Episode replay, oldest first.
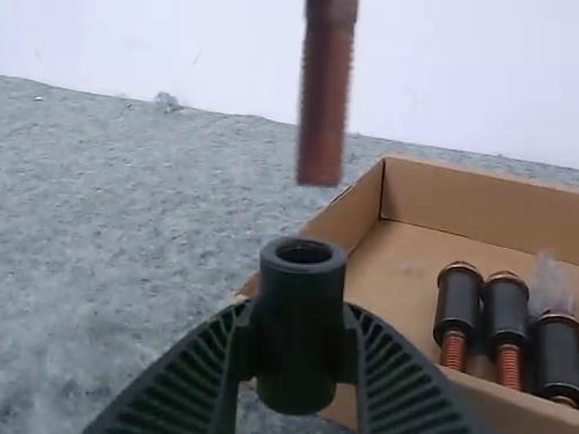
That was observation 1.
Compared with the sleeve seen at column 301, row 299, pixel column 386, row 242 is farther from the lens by 17.8 centimeters.
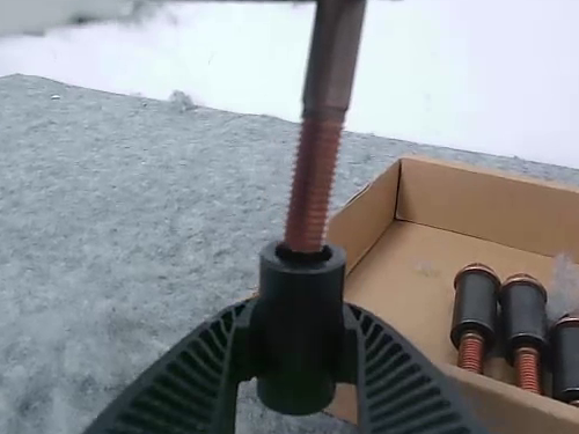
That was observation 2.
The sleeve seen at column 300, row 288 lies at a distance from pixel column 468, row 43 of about 34.9 centimeters.
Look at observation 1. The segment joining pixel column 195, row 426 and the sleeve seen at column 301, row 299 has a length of 3.2 centimeters.
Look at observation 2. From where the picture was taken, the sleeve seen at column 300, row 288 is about 10.3 centimeters away.
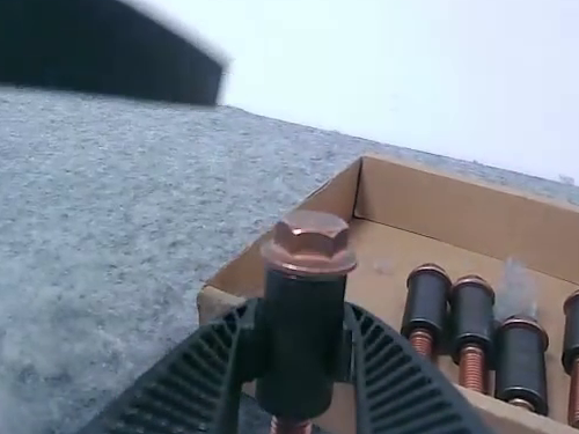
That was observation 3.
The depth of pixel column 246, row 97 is 49.6 centimeters.
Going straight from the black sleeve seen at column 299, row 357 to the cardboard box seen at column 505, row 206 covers 19.3 centimeters.
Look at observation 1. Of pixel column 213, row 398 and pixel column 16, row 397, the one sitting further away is pixel column 16, row 397.
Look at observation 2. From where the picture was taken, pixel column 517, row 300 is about 21.2 centimeters away.
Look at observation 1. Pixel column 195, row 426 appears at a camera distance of 8.4 centimeters.
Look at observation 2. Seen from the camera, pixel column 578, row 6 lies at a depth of 34.3 centimeters.
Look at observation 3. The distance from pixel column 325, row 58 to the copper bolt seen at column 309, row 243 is 36.8 centimeters.
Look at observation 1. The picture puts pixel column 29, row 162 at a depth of 41.7 centimeters.
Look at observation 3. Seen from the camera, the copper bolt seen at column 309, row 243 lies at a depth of 10.3 centimeters.
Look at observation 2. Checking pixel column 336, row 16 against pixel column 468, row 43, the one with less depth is pixel column 336, row 16.
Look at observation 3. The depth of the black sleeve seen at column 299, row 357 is 10.9 centimeters.
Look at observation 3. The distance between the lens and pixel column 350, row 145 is 43.7 centimeters.
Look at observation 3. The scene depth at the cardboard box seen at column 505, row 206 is 26.4 centimeters.
